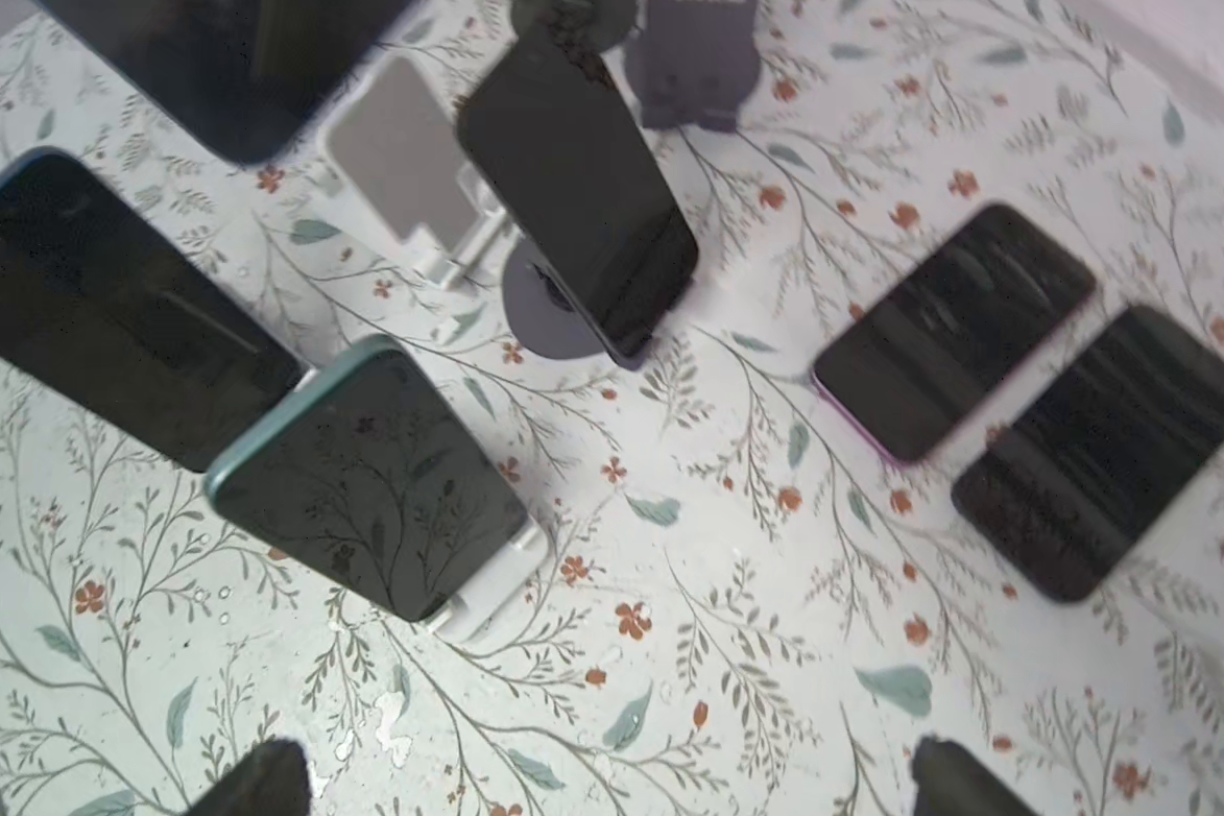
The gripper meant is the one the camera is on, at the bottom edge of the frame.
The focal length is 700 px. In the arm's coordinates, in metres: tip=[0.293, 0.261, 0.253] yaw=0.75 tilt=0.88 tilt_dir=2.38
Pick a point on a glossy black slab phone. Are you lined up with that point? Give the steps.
Glossy black slab phone: at (1068, 489)
Where the gripper would land, going straight down: (642, 730)
Offset right in the picture ~ 0.204 m
Offset up in the picture ~ 0.096 m
Picture right, in the arm's axes = (cos(yaw), sin(yaw)) = (cos(0.75), sin(0.75)) = (0.732, 0.682)
Picture up, in the arm's axes = (-sin(yaw), cos(yaw)) = (-0.682, 0.732)
Move = offset right * picture right + offset up * picture up = 0.204 * (0.732, 0.682) + 0.096 * (-0.682, 0.732) = (0.084, 0.209) m
Goal = tip + move = (0.293, 0.261) + (0.084, 0.209) = (0.377, 0.470) m
Length of the move = sqrt(0.084**2 + 0.209**2) = 0.225 m
Lined up (within 0.02 m)? 0.225 >= 0.02, so no
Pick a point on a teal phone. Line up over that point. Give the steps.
Teal phone: at (358, 476)
Where the gripper would land, going straight down: (642, 730)
Offset right in the picture ~ -0.090 m
Offset up in the picture ~ 0.076 m
Picture right, in the arm's axes = (cos(yaw), sin(yaw)) = (cos(0.75), sin(0.75)) = (0.732, 0.682)
Picture up, in the arm's axes = (-sin(yaw), cos(yaw)) = (-0.682, 0.732)
Move = offset right * picture right + offset up * picture up = -0.090 * (0.732, 0.682) + 0.076 * (-0.682, 0.732) = (-0.118, -0.006) m
Goal = tip + move = (0.293, 0.261) + (-0.118, -0.006) = (0.175, 0.255) m
Length of the move = sqrt((-0.118)**2 + (-0.006)**2) = 0.118 m
Lined up already (within 0.02 m)? 0.118 >= 0.02, so no
